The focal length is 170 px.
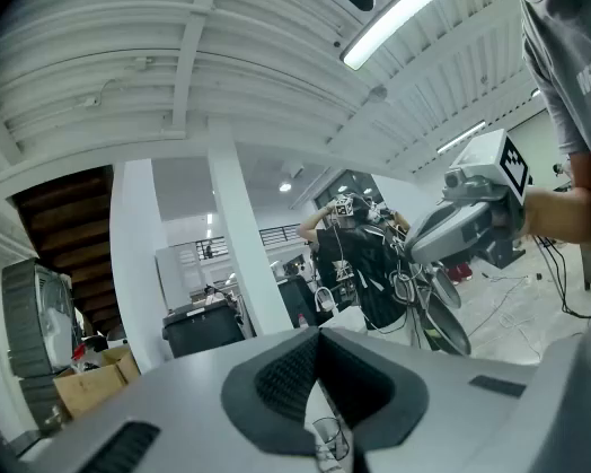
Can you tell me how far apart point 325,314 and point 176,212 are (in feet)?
13.454

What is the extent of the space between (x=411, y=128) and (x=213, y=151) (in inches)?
124.18

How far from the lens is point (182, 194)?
11.199ft

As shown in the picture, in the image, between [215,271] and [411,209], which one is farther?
[215,271]

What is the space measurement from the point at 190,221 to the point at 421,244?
501.2 centimetres

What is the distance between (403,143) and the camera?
9.139 feet

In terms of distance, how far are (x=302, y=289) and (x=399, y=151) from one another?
3.492 metres

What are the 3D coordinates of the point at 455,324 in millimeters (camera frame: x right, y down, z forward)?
(1039, 576, 744)

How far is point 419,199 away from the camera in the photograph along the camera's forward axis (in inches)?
158.31

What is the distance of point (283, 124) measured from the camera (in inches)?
71.08

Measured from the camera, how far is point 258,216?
5.291 m

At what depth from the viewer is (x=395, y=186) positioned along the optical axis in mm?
4465

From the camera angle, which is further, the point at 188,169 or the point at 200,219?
the point at 200,219

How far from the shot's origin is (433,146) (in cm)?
297.4

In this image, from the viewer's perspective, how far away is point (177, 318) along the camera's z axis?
0.980 m

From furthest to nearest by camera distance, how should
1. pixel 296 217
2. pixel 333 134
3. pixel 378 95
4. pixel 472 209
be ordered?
pixel 296 217, pixel 333 134, pixel 378 95, pixel 472 209

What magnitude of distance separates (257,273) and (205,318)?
540 millimetres

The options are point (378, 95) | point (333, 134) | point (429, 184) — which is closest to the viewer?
point (378, 95)

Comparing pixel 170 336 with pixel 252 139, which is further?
pixel 252 139

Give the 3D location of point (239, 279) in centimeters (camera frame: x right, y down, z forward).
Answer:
(-38.8, 29.0, 113.4)

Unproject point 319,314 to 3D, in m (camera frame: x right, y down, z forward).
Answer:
(0.230, 0.777, 1.574)

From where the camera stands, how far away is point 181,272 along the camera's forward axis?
6.541ft

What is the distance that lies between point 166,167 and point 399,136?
4.205 m
